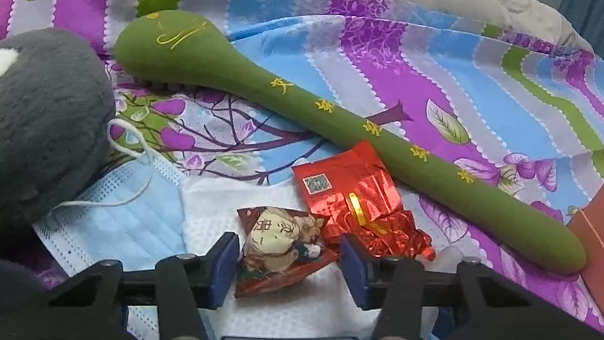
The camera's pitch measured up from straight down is 43 degrees.
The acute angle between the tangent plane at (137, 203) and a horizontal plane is 15 degrees.
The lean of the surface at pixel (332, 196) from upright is 77 degrees.
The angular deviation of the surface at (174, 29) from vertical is 83 degrees.
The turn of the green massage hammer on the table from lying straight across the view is 27 degrees.
